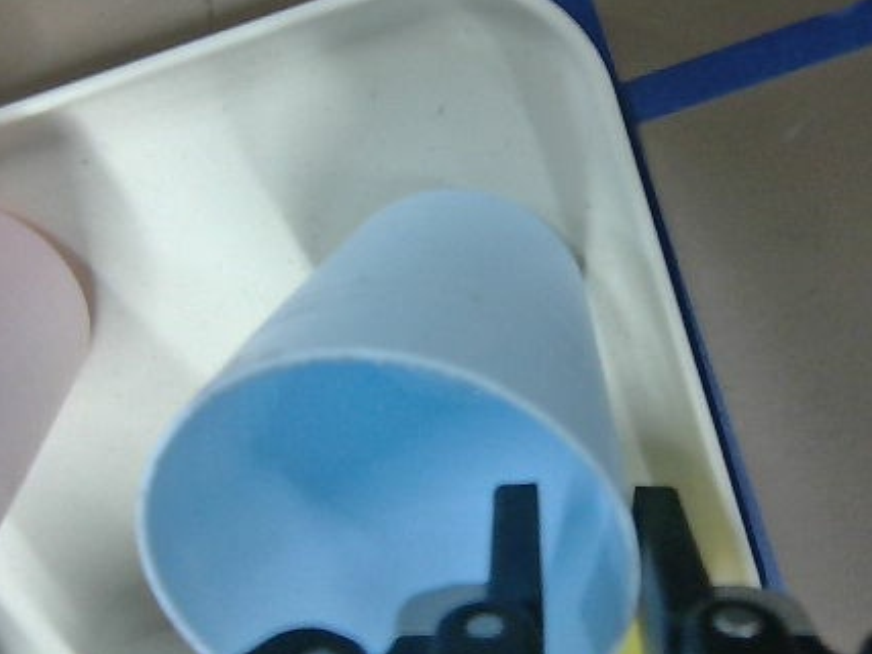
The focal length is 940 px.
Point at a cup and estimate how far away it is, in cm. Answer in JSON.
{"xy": [319, 493], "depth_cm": 17.6}
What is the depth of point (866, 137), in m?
0.207
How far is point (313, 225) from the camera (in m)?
0.215
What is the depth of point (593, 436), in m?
0.136
